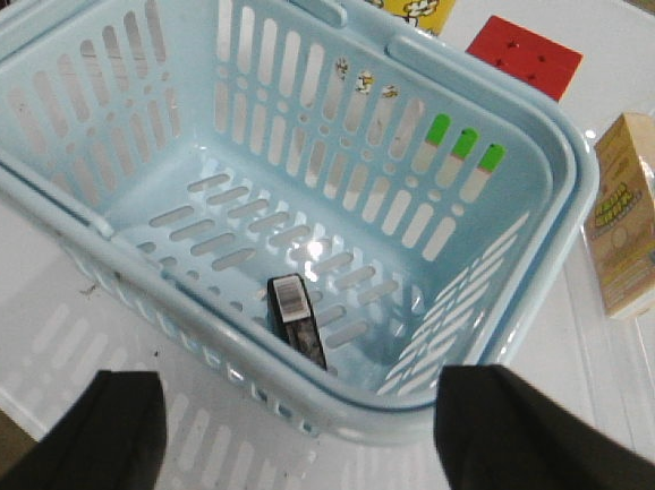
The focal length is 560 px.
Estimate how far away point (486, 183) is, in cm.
35.7
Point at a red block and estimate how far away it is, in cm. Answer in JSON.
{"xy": [525, 54], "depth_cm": 48.4}
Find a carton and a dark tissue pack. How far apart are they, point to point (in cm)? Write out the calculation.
Carton: pixel (627, 216), depth ≈ 44.7 cm
Dark tissue pack: pixel (298, 320), depth ≈ 36.8 cm
Offset across the image ≈ 27.3 cm
Depth offset = 44.7 − 36.8 = 7.9 cm
Straight-line distance = √(offset across the image² + depth offset²) = √(27.3² + 7.9²) = 28.4 cm
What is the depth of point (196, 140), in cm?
49.4
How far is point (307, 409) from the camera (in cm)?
21.9
